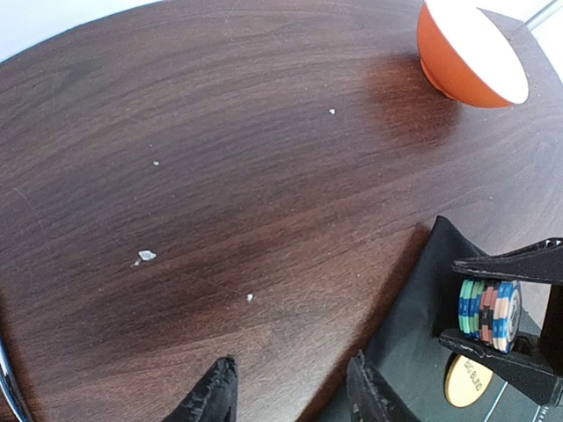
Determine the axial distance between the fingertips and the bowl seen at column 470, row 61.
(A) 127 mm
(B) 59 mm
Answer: (A)
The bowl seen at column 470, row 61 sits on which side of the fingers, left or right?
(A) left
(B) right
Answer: (B)
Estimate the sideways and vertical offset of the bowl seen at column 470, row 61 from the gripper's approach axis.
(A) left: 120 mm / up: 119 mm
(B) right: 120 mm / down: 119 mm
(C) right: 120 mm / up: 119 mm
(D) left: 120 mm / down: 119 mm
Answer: (C)
